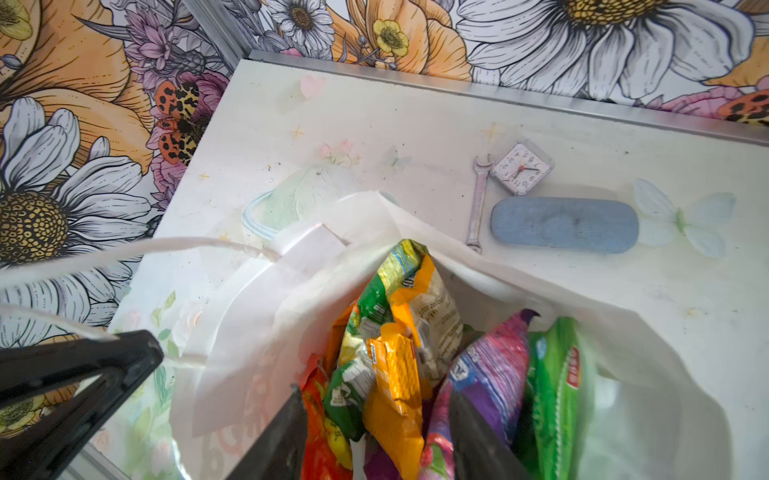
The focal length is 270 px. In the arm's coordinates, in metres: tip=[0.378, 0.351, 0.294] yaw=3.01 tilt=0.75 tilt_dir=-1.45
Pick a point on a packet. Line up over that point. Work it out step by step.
Packet: pixel (487, 374)
Going straight down, the gripper lands at: (401, 373)
Error right in the picture: about 0.049 m
Error up in the picture: about 0.002 m
Picture right, in the arm's axes = (cos(yaw), sin(yaw)) = (cos(3.01), sin(3.01)) = (-0.991, 0.131)
Picture up, in the arm's axes = (-sin(yaw), cos(yaw)) = (-0.131, -0.991)
Move = error right * picture right + error up * picture up = 0.049 * (-0.991, 0.131) + 0.002 * (-0.131, -0.991) = (-0.049, 0.004) m
Goal = tip + move = (0.378, 0.351) + (-0.049, 0.004) = (0.329, 0.355) m
Distance to move = sqrt((-0.049)^2 + 0.004^2) = 0.049 m
Already lined up (within 0.02 m)? 0.049 >= 0.02, so no
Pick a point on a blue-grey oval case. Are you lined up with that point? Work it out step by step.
Blue-grey oval case: pixel (578, 224)
Going straight down, the gripper lands at: (401, 373)
Error right in the picture: about 0.194 m
Error up in the picture: about 0.137 m
Picture right, in the arm's axes = (cos(yaw), sin(yaw)) = (cos(3.01), sin(3.01)) = (-0.991, 0.131)
Picture up, in the arm's axes = (-sin(yaw), cos(yaw)) = (-0.131, -0.991)
Move = error right * picture right + error up * picture up = 0.194 * (-0.991, 0.131) + 0.137 * (-0.131, -0.991) = (-0.210, -0.110) m
Goal = tip + move = (0.378, 0.351) + (-0.210, -0.110) = (0.168, 0.241) m
Distance to move = sqrt((-0.210)^2 + (-0.110)^2) = 0.237 m
Lined up (within 0.02 m)? 0.237 >= 0.02, so no
